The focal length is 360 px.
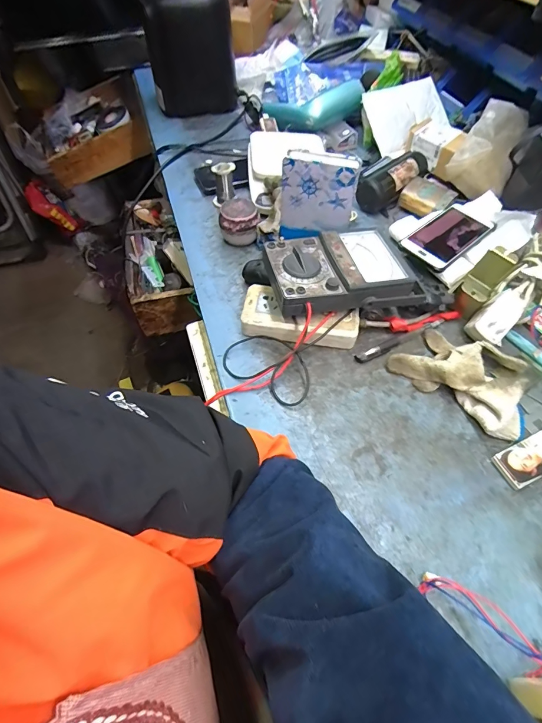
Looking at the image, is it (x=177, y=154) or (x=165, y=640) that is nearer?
(x=165, y=640)

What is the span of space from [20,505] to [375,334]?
0.429m

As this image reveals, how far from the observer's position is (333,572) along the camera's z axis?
0.207 metres

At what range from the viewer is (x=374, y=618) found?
18.1 centimetres

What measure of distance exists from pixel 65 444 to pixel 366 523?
287 mm

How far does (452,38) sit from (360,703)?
1.062 metres

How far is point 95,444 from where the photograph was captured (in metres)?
0.194

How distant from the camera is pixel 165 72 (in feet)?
2.578

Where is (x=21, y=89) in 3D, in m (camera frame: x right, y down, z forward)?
(-0.991, -1.080, 1.448)

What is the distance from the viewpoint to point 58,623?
0.487 feet

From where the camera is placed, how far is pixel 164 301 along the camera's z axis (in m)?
0.655

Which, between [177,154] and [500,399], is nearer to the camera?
[500,399]

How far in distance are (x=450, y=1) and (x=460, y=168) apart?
0.460 metres

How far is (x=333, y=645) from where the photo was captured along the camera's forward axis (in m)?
0.169

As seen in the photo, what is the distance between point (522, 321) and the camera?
0.486 m

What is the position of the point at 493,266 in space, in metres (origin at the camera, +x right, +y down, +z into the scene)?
(0.306, -0.130, 0.502)

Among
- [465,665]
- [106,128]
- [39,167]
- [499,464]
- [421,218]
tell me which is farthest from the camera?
[39,167]

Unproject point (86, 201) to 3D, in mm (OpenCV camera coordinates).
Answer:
(-884, -765, 1750)

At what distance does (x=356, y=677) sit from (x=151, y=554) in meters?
0.117

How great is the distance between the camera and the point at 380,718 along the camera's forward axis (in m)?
0.148

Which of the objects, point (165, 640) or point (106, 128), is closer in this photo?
point (165, 640)

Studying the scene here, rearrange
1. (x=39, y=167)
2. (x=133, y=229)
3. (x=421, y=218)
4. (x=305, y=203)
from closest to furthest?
(x=305, y=203) → (x=421, y=218) → (x=133, y=229) → (x=39, y=167)

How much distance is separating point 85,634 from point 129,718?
0.058 meters
